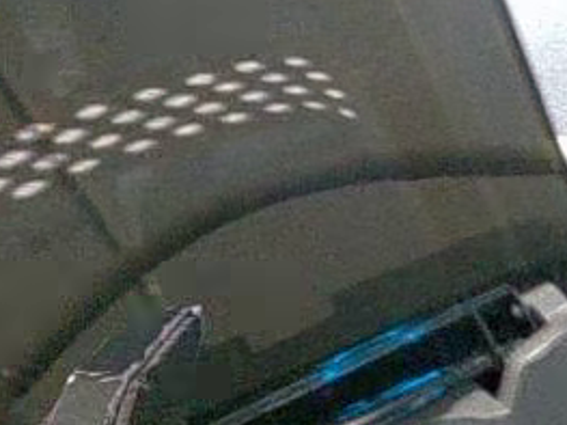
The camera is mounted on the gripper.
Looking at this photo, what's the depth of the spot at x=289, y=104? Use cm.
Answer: 38.2
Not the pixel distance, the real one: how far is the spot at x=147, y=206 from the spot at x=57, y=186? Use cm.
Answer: 3.8
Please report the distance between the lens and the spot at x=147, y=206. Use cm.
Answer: 38.4
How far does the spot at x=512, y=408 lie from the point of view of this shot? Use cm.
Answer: 37.0
